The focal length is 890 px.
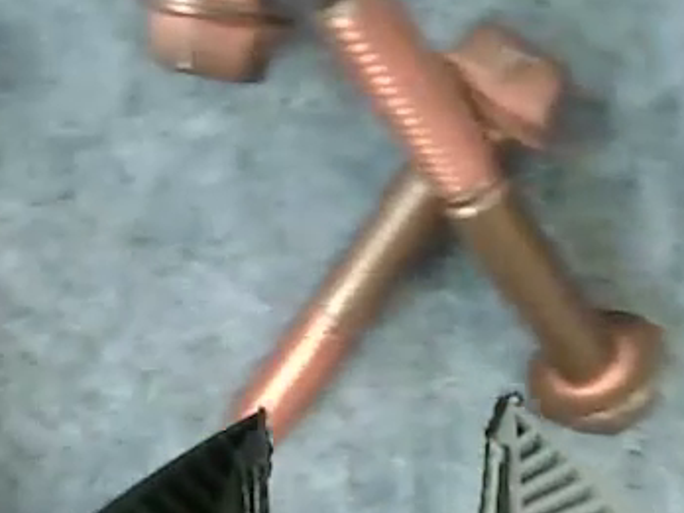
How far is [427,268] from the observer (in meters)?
0.137

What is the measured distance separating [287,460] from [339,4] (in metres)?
0.077

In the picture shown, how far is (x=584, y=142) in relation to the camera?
0.131 metres

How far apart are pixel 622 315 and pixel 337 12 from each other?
0.066 m

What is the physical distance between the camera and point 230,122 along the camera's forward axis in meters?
0.130

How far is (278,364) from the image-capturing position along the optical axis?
0.449 feet

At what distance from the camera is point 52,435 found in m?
0.147

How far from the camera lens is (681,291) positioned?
0.455 feet

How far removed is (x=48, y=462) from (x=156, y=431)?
0.79 inches

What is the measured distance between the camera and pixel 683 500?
15.2cm

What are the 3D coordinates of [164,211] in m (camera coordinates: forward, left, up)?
(0.134, 0.027, 0.007)

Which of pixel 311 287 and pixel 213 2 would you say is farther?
pixel 311 287

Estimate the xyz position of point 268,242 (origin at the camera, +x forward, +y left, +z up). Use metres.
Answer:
(0.136, 0.011, 0.002)

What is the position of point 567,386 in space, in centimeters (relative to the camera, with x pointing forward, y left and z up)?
(13.7, -3.5, -2.0)

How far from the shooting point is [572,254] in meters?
0.137

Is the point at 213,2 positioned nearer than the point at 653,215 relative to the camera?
Yes

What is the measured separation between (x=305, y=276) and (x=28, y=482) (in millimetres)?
62

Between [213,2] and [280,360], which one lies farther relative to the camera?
[280,360]

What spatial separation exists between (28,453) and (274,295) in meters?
0.052

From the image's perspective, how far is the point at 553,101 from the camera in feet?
0.393
